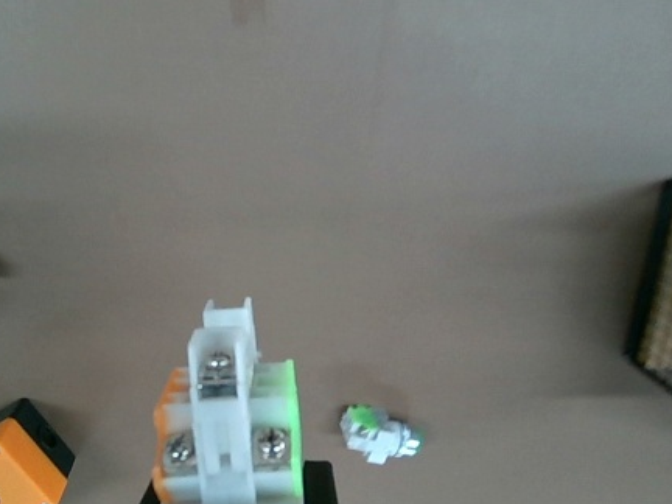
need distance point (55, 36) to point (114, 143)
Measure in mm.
Roughly 78 mm

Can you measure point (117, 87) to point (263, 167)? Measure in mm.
Roughly 114 mm

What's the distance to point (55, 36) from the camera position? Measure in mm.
Roughly 386 mm

